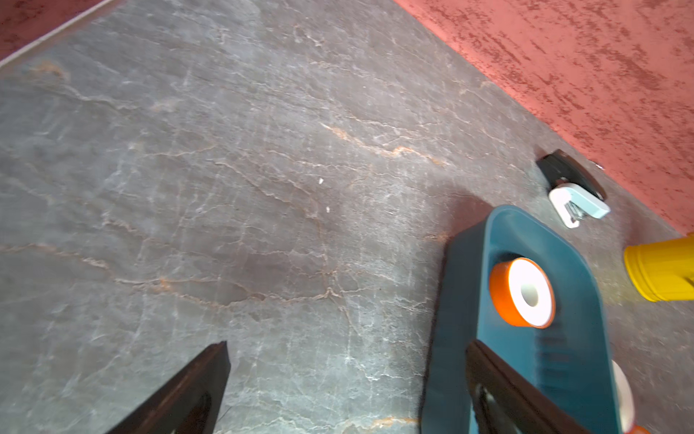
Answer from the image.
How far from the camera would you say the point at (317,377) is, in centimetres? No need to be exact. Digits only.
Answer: 19
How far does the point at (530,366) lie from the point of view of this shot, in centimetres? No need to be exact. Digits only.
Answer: 27
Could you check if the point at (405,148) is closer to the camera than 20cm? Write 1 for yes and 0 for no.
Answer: 0
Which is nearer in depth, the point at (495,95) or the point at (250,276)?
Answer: point at (250,276)
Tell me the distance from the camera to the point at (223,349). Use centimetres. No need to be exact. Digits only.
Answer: 9
